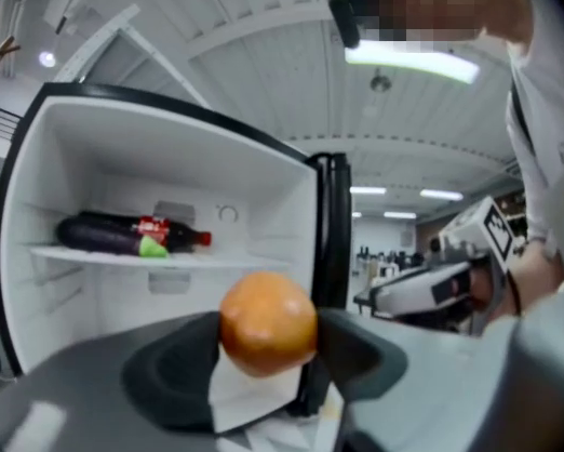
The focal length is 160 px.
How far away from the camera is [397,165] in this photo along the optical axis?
9.772 ft

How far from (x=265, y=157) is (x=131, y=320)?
39.5 cm

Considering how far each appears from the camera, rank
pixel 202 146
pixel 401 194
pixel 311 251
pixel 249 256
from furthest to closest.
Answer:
pixel 401 194 → pixel 249 256 → pixel 311 251 → pixel 202 146

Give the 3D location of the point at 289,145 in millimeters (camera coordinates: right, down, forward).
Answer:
(12, -121, 231)

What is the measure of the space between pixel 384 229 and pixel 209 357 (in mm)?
6436

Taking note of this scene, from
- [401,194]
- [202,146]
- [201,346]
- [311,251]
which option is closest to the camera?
[201,346]

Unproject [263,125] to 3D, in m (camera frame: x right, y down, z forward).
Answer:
(-0.266, -1.532, 2.264)

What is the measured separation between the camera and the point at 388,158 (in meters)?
2.774

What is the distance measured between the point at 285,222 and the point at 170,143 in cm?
21.5

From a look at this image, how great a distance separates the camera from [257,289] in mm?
87

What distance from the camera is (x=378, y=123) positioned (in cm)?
196.5

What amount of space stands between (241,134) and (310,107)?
225.3 cm

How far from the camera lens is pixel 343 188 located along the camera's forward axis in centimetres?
23.8

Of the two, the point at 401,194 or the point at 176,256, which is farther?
the point at 401,194

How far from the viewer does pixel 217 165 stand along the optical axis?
0.779 feet

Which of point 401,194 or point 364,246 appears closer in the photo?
point 401,194

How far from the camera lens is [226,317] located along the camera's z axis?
0.080 meters

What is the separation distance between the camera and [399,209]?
5.089 meters

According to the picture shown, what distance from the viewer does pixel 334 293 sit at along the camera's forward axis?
222mm

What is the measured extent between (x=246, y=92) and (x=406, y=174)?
366.5 centimetres

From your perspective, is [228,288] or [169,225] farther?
[228,288]

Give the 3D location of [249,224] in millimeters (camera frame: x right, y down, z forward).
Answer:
(-80, -4, 391)

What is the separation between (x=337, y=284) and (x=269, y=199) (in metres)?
0.210
